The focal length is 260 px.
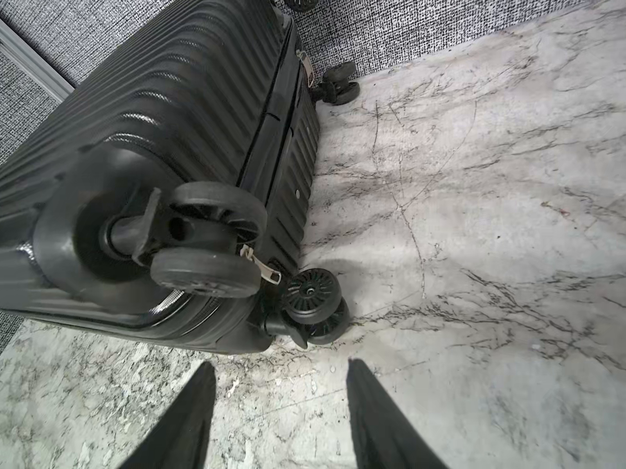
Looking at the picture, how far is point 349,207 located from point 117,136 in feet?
0.811

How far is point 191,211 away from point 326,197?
0.808 ft

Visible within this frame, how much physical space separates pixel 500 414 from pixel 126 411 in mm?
384

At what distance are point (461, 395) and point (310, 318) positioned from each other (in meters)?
0.117

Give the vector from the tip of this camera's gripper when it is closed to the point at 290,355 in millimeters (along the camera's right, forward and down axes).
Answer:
(-13, 170, 64)

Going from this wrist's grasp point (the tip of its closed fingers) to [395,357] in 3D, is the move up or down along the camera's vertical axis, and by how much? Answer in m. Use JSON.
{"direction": "down", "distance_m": 0.047}

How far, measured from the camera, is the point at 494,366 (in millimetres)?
206

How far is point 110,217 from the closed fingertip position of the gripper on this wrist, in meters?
0.103

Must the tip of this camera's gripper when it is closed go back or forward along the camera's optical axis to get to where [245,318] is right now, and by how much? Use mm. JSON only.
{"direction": "forward", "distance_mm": 106}

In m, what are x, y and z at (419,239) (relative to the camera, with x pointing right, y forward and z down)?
(0.103, 0.274, 0.004)

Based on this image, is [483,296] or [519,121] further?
[519,121]

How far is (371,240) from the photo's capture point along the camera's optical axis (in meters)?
0.294

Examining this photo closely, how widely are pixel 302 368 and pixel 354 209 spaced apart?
0.173 metres

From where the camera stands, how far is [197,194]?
0.366 feet

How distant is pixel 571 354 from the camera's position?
7.73 inches

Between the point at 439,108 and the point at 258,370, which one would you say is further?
the point at 439,108

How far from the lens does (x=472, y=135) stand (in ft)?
1.027

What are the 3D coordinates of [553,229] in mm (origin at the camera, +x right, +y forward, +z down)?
(191, 237, -4)

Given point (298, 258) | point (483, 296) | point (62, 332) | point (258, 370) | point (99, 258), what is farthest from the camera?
point (62, 332)

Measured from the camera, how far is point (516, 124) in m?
0.299

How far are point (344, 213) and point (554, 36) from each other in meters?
0.312

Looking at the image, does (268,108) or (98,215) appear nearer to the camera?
(98,215)

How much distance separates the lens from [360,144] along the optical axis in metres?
0.376

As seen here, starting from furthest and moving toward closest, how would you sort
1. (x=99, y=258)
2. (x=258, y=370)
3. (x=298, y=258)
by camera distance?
(x=298, y=258) → (x=258, y=370) → (x=99, y=258)

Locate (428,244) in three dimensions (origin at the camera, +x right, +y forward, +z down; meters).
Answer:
(0.109, 0.268, 0.008)

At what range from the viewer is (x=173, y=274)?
0.331 feet

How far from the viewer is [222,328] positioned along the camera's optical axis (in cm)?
17.9
